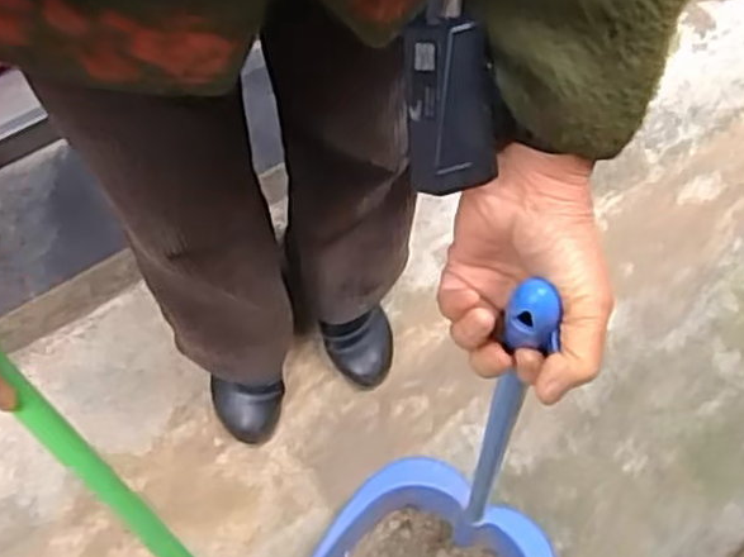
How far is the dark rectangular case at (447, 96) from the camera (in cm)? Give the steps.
Edge pixels: (449, 17), (455, 194)
Real size ~ 7.3 cm
Size in the image = sqrt((455 - 449)**2 + (194 - 17)**2) = 177 px
Focal length ~ 880 px
Depth = focal length * real size / size in the image = 880 * 7.3 / 177 = 36.3 cm
